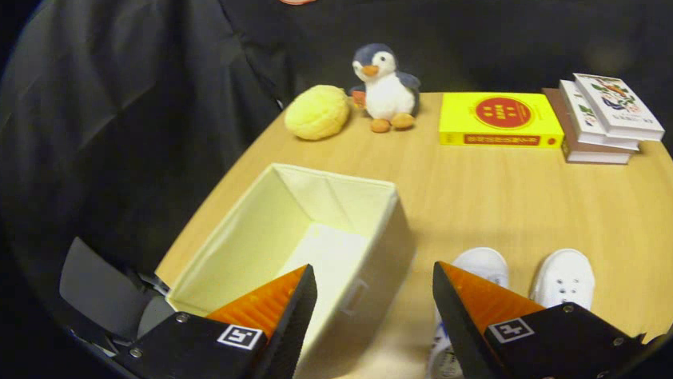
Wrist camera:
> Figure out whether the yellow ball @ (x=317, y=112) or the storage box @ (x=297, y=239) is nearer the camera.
the storage box
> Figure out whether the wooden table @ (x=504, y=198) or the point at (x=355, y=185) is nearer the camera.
the point at (x=355, y=185)
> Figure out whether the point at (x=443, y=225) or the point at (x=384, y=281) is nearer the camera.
the point at (x=384, y=281)
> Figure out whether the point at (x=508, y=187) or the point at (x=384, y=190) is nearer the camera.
the point at (x=384, y=190)
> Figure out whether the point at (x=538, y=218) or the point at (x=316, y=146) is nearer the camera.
the point at (x=538, y=218)
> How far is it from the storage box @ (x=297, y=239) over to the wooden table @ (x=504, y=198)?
34.3cm
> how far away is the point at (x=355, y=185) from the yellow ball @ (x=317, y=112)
37.7cm
